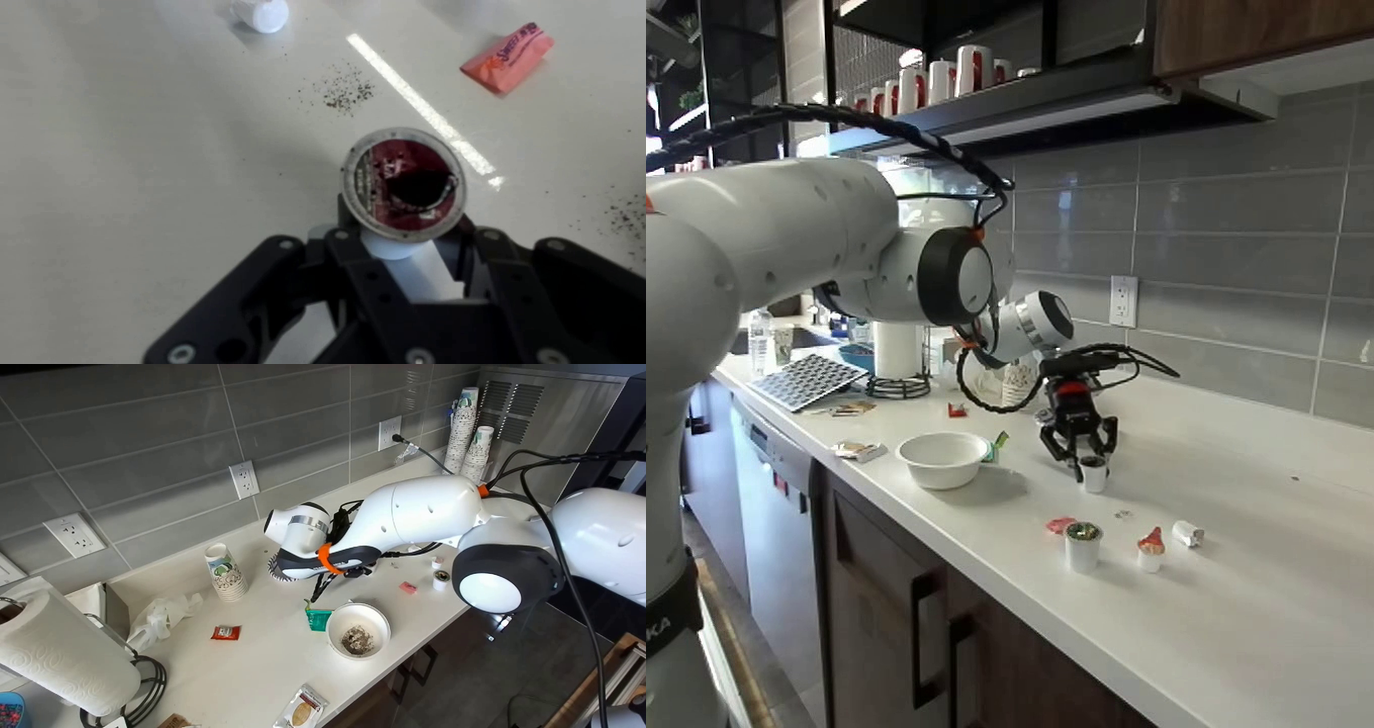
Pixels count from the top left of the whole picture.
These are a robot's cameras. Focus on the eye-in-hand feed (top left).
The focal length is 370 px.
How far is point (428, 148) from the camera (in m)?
0.152
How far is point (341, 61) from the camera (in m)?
0.245
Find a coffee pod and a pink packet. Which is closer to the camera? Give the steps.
Coffee pod: at (404, 182), depth: about 14.8 cm
Pink packet: at (508, 58), depth: about 22.3 cm
Compare the depths: 14.8 < 22.3
Answer: coffee pod
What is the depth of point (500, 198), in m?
0.188
